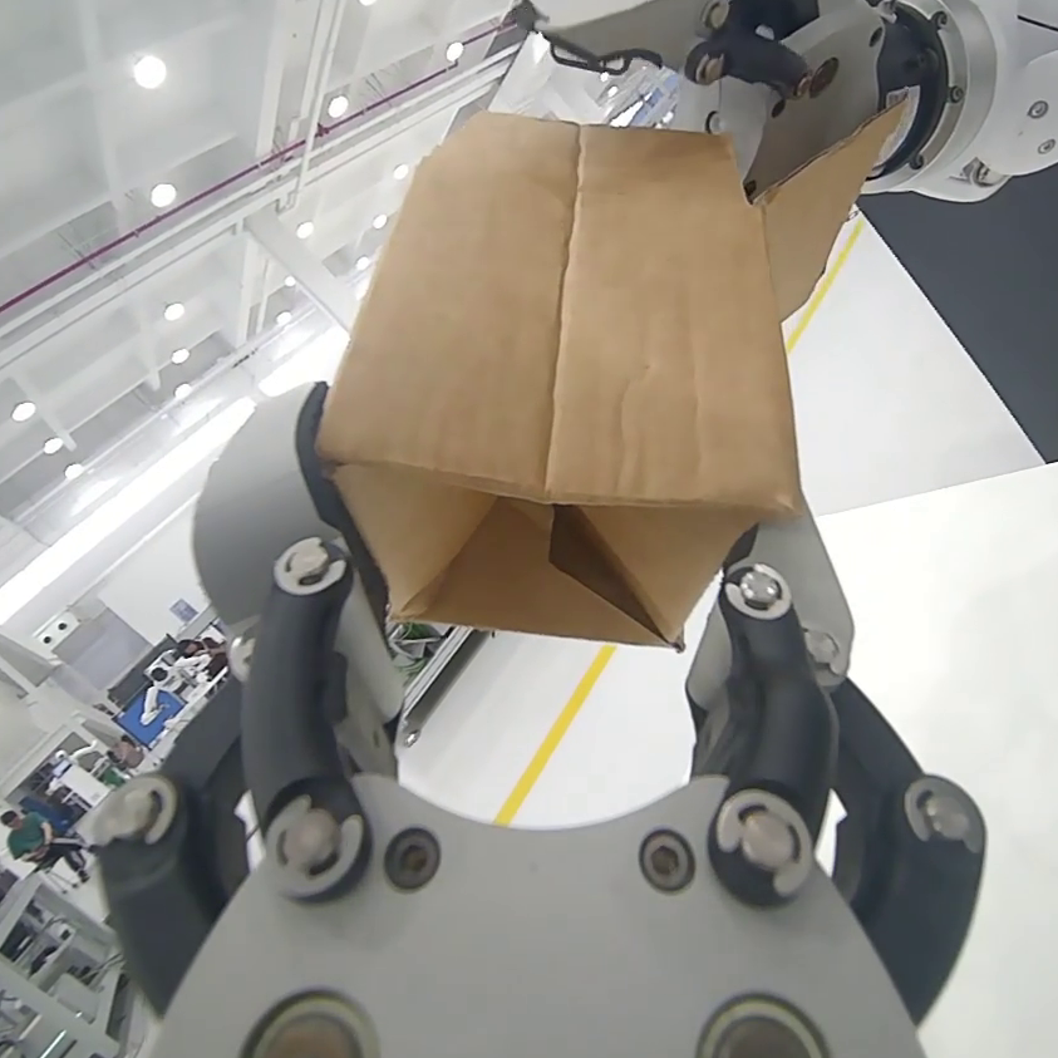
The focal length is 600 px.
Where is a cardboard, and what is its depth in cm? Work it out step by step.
Pixel: (559, 424)
Edge pixels: (370, 294), (789, 401)
Apparent size = √((789 - 370)² + (401 - 294)²) = 432 px
Actual size ≈ 8.3 cm
Depth = focal length × actual size / apparent size = 600 × 8.3 / 432 = 11.5 cm
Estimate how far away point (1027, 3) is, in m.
0.239
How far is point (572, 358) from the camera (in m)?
0.116
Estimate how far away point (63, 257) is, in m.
4.857
